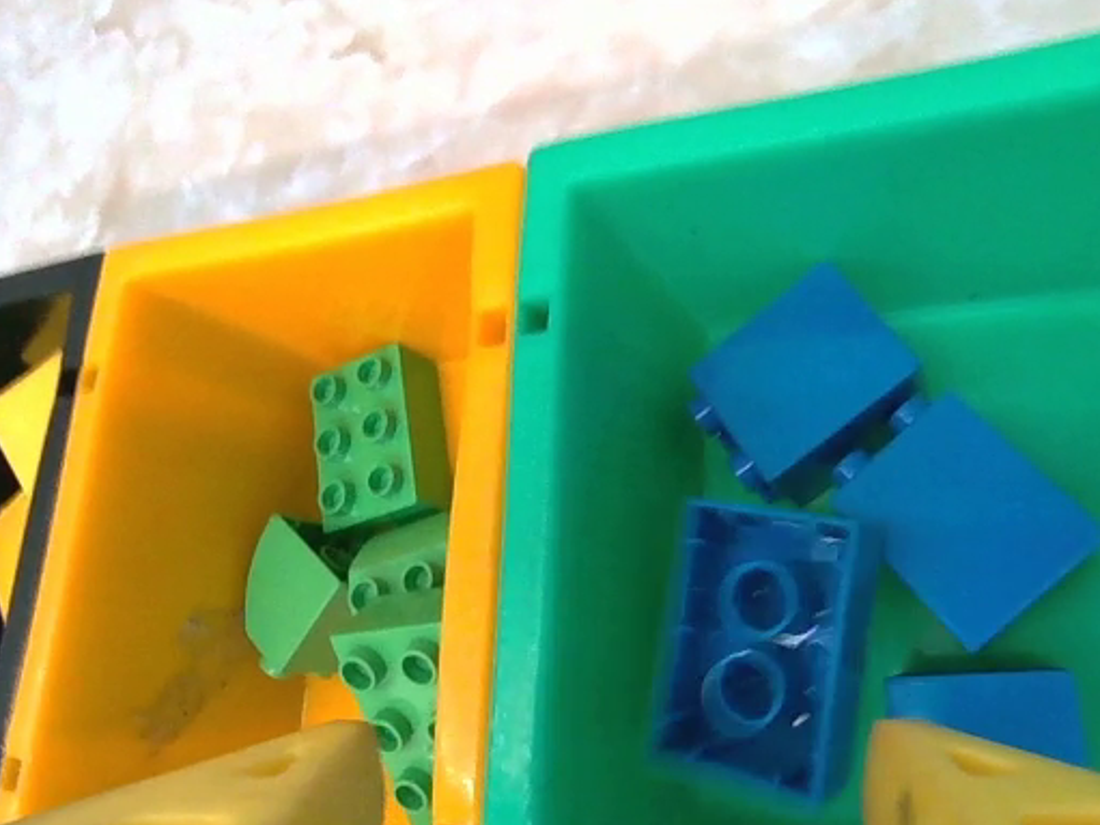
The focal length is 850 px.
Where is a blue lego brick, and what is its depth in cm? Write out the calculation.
Pixel: (816, 369)
Endpoints: (731, 453), (880, 317)
Span in pixels = sqrt((880 - 731)^2 + (453 - 317)^2) = 202 px
Physical span: about 4.2 cm
Depth = focal length * physical span / span in pixels = 850 * 4.2 / 202 = 17.7 cm
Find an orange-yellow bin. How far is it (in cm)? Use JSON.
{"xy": [214, 322], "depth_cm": 21.9}
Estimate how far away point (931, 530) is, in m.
0.158
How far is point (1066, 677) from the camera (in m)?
0.144
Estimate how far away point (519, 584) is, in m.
0.139
